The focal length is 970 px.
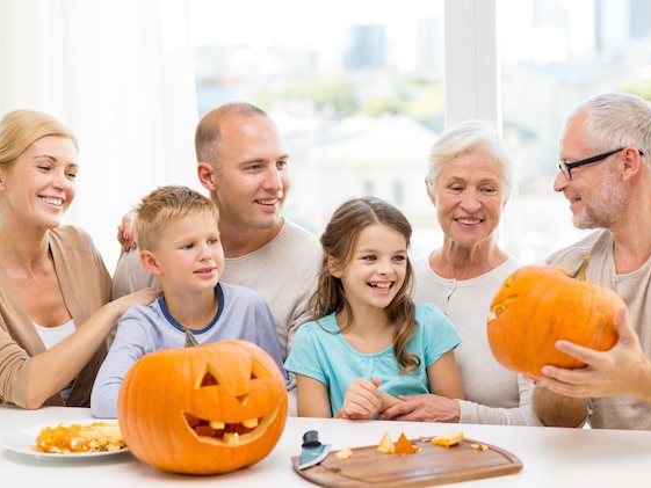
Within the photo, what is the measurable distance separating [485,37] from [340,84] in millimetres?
567

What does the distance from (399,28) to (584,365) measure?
73.2 inches

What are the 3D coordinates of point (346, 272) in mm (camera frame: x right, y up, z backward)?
(51, -71, -2373)

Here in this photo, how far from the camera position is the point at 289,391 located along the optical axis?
7.90 ft

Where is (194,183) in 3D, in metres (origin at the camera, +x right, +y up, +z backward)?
(-0.44, 0.20, -3.29)

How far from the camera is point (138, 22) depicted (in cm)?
334

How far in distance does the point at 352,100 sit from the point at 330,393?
139 centimetres

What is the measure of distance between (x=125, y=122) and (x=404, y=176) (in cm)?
99

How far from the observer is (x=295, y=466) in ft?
5.58

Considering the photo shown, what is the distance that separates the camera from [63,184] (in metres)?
2.53

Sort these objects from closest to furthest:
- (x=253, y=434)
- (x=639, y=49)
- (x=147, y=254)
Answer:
(x=253, y=434), (x=147, y=254), (x=639, y=49)

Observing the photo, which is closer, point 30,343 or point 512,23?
point 30,343

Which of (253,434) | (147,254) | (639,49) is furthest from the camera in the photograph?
(639,49)

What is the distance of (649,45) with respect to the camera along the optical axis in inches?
122

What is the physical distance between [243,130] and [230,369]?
1.14 metres

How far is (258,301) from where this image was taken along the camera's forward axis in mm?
2465

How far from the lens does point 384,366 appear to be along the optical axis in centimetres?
231

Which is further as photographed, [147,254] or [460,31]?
[460,31]

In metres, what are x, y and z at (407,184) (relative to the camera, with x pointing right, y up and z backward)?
(0.29, 0.21, -3.40)

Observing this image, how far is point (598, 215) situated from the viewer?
2.30m

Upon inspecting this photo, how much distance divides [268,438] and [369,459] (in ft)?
0.59

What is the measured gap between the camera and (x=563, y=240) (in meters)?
3.28

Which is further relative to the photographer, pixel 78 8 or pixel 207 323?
pixel 78 8
